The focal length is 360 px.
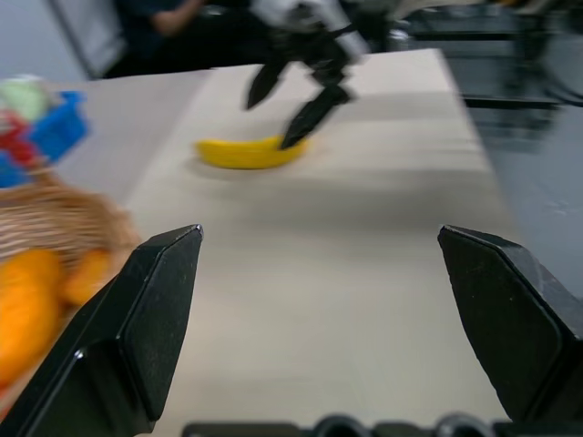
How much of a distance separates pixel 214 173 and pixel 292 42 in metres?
0.177

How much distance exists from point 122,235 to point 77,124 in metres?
0.375

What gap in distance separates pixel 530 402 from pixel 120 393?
0.243 ft

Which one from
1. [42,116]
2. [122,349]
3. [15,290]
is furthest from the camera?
[42,116]

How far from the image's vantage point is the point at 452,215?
1.042ft

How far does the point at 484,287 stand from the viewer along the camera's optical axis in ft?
0.260

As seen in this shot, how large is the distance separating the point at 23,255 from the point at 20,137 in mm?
98

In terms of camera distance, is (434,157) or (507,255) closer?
(507,255)

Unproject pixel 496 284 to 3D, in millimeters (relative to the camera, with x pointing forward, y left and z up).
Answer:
(75, -43, -14)

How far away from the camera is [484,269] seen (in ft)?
0.260

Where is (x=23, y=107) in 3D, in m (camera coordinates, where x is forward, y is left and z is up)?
(0.457, 0.342, 0.145)

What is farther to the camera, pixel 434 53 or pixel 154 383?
pixel 434 53

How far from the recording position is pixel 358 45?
287 millimetres

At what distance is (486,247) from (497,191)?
0.971 feet

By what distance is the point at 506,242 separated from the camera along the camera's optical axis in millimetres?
78

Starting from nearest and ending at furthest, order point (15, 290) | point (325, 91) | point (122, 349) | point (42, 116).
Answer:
point (122, 349), point (15, 290), point (325, 91), point (42, 116)

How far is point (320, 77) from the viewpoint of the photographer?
315 mm

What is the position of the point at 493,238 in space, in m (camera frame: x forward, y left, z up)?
(0.082, -0.046, -0.004)

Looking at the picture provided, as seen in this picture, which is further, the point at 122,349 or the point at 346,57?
the point at 346,57

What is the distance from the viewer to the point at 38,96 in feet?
1.574

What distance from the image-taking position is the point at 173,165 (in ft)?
1.476

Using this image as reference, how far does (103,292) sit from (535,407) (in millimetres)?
81

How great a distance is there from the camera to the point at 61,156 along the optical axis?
19.33 inches
